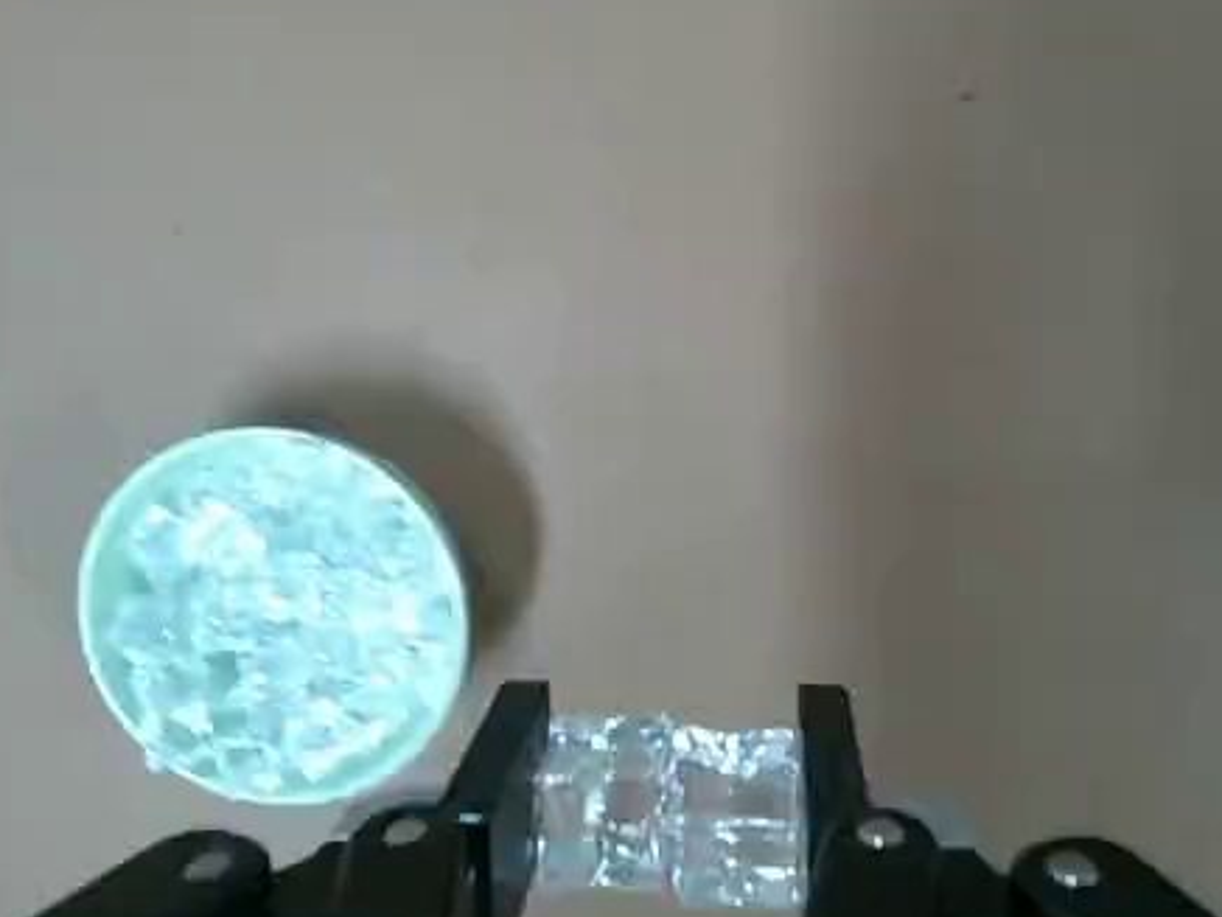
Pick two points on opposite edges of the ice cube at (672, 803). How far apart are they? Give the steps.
Physical size: about 2.1 cm
Edge pixels: (667, 894), (677, 721)
Size in pixels = sqrt((677 - 667)^2 + (894 - 721)^2) = 173 px
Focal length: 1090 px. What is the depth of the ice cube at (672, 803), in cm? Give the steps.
Distance = focal length * physical size / size in pixels = 1090 * 2.1 / 173 = 13.2 cm
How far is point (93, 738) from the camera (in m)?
0.44
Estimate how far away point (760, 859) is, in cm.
13.4
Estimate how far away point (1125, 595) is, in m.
0.42
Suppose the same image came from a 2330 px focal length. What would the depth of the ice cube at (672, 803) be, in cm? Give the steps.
Distance = focal length * physical size / size in pixels = 2330 * 2.1 / 173 = 28.3 cm
